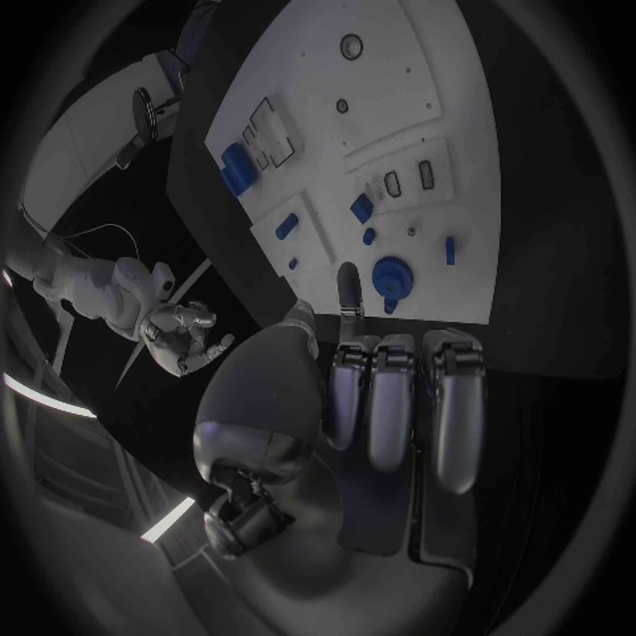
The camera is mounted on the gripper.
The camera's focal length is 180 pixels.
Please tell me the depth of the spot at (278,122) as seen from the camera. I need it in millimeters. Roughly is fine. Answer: about 158 mm
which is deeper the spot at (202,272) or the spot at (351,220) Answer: the spot at (202,272)
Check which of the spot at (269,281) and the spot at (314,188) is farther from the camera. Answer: the spot at (269,281)
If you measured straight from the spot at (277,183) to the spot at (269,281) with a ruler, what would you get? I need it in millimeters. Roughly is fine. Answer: about 252 mm
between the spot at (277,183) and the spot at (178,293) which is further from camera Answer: the spot at (178,293)
